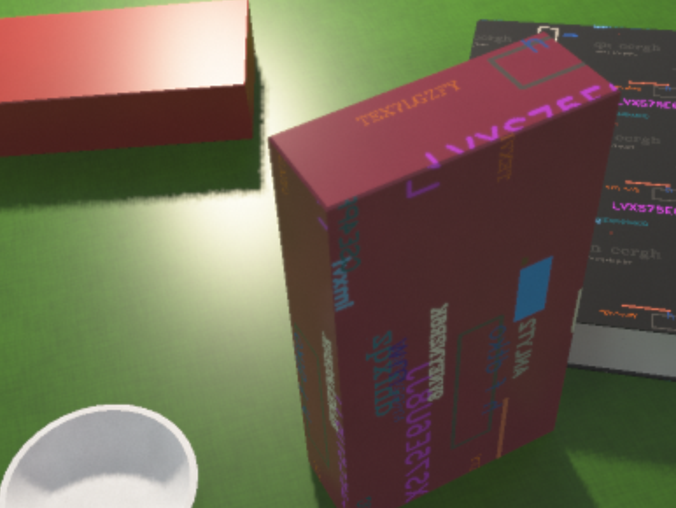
Give the depth of the bowl at (97, 491) relative to the camera. Answer in mm. No need to be exact.
The depth is 410 mm.
camera to pixel (209, 125) distance pls
Answer in mm. No need to be exact.
About 567 mm.
What's the depth of pixel (249, 53) in this frame? Answer in mm. No need to be exact.
Pixel (249, 53) sits about 592 mm away.
Estimate the camera's range to the box at (438, 267). Answer in mm. No need to be exact.
Close to 312 mm.
Length of the straight line joining the box at (438, 267) and the bowl at (97, 491)? Answer in mm. No need to be exact.
The distance is about 191 mm.
